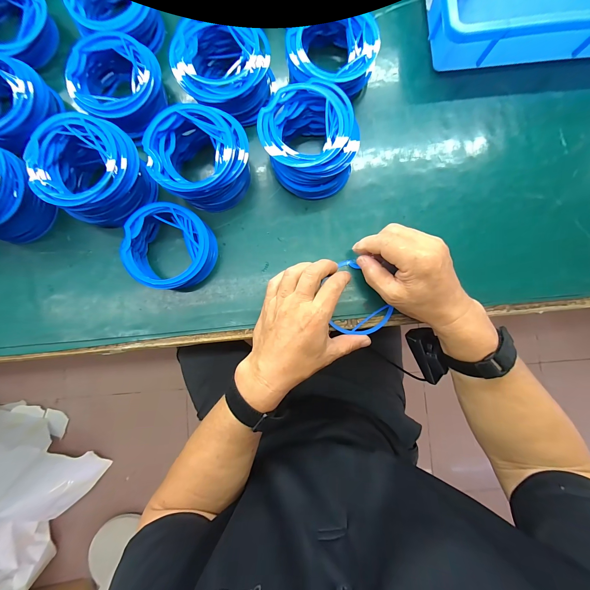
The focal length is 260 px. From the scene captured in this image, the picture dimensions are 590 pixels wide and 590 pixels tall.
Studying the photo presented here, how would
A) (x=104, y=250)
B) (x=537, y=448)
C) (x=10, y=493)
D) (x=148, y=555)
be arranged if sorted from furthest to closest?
(x=10, y=493), (x=104, y=250), (x=537, y=448), (x=148, y=555)

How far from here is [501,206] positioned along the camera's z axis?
0.33 metres

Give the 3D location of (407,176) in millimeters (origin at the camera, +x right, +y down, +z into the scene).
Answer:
(146, -154, 333)

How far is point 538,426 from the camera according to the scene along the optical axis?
260 mm

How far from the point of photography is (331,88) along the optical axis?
0.947ft

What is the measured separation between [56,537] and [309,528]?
54.80 inches

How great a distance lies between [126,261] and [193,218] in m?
0.09

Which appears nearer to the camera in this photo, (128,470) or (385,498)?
(385,498)

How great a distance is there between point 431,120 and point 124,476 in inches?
59.15

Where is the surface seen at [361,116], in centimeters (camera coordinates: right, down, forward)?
(8.8, -23.4, 33.7)

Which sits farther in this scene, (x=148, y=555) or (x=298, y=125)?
(x=298, y=125)

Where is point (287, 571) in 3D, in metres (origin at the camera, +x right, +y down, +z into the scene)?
(-0.006, 0.210, 0.195)

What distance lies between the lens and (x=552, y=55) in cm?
32.6

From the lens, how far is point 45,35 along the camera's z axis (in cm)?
33.9

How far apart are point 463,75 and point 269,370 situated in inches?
17.96

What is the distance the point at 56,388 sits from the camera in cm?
105.8

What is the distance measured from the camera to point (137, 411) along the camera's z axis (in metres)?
1.07

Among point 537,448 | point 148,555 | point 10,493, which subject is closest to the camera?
point 148,555

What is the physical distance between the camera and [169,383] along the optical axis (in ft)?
3.60

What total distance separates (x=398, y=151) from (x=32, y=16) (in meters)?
0.49

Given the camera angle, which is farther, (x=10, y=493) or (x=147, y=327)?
(x=10, y=493)

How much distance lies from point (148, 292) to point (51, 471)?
112.8 cm

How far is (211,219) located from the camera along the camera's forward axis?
0.33 m
